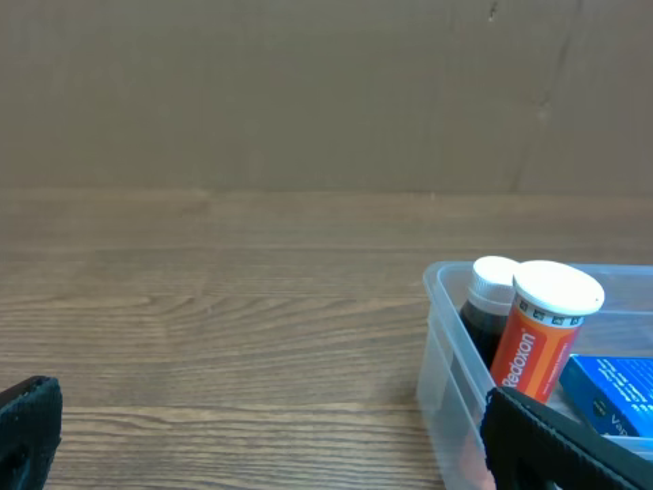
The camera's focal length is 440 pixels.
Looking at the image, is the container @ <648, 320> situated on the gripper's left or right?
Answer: right
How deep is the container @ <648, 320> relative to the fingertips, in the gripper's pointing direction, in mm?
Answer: about 168 mm
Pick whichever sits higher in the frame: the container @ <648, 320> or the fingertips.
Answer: the container @ <648, 320>
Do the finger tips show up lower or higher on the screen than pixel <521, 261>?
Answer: lower
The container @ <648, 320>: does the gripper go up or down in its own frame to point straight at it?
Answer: down
